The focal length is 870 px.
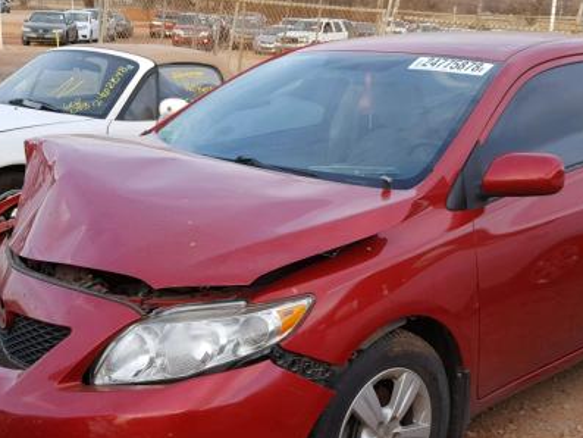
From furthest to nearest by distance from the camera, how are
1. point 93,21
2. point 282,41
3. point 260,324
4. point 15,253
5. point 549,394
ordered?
1. point 93,21
2. point 282,41
3. point 549,394
4. point 15,253
5. point 260,324

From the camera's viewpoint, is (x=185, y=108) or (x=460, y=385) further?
(x=185, y=108)

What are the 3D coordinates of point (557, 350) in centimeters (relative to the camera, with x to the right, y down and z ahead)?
(113, 56, 362)

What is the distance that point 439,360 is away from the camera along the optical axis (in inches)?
119

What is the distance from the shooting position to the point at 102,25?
15.3 meters

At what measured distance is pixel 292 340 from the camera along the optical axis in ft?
8.38

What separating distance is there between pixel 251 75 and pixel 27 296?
6.31 feet

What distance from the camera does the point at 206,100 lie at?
4301 millimetres

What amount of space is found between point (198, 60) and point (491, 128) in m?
4.26

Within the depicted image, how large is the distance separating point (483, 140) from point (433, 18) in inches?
723

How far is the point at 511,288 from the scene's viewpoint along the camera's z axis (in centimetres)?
325

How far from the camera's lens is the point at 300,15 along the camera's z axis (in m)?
18.8

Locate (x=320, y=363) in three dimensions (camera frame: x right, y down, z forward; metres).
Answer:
(0.09, 0.44, 2.61)

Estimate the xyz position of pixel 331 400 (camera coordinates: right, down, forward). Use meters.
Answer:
(0.12, 0.55, 2.65)

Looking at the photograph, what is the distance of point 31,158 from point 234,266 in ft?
4.75

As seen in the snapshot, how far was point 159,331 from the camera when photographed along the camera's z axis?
253 cm

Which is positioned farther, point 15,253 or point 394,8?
point 394,8

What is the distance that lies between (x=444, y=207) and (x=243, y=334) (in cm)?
95

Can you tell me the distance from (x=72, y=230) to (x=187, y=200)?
37 cm

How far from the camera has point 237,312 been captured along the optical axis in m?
2.54

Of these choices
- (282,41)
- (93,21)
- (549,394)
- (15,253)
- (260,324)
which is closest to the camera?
(260,324)

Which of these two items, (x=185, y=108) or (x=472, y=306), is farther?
(x=185, y=108)

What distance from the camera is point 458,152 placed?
3.19 meters
